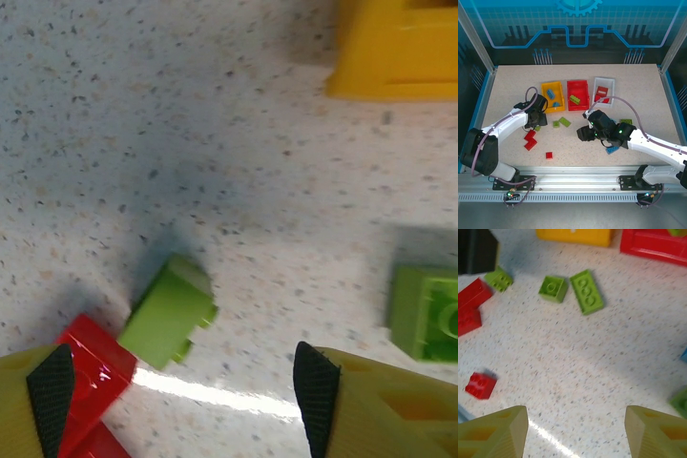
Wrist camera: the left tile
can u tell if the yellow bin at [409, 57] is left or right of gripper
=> I'm going with right.
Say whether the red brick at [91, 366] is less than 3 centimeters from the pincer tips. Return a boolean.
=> False
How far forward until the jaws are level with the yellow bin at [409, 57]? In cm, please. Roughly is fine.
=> Approx. 5 centimeters.
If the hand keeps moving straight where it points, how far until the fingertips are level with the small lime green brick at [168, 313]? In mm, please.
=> The small lime green brick at [168, 313]: 30 millimeters.
